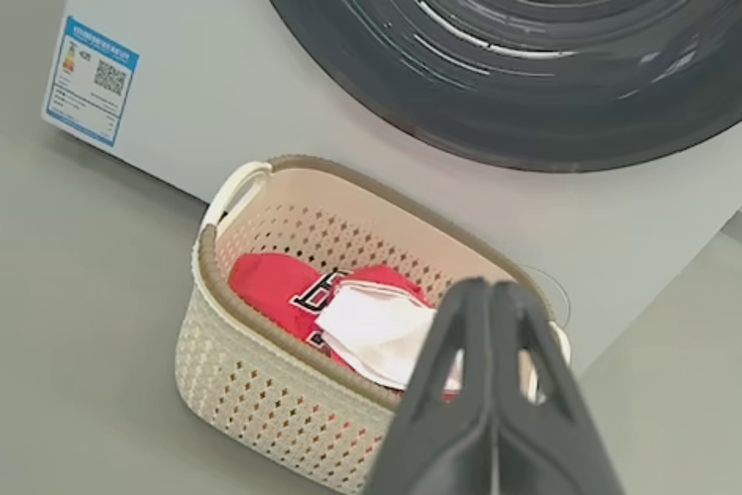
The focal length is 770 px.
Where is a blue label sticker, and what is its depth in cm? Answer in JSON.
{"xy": [95, 65], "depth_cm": 63.4}
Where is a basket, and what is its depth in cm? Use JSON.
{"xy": [298, 207], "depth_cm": 64.5}
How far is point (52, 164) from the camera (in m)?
0.673
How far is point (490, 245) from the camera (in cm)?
68.4
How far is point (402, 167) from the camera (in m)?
0.655
